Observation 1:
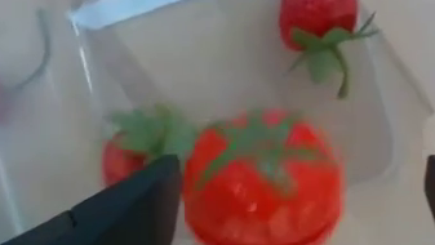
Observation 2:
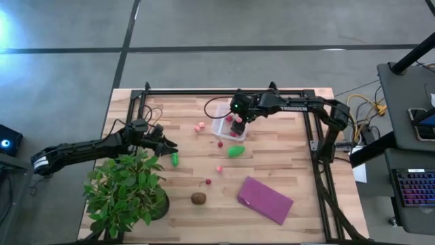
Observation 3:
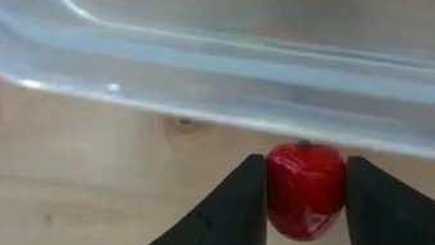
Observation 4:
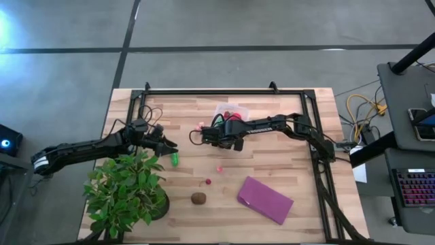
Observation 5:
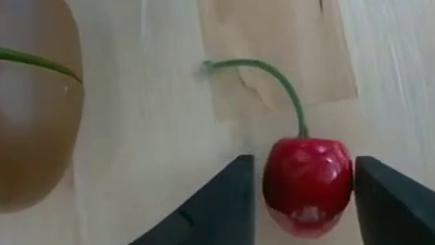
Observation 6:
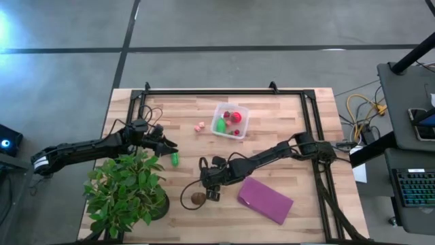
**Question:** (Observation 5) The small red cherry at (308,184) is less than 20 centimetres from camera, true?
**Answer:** Yep.

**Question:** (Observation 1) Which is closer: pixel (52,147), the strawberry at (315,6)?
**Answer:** The strawberry at (315,6).

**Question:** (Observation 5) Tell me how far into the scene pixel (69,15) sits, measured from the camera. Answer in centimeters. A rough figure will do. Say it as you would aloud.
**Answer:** Twelve centimetres.

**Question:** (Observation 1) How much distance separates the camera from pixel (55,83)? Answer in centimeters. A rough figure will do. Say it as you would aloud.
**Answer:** Twenty centimetres.

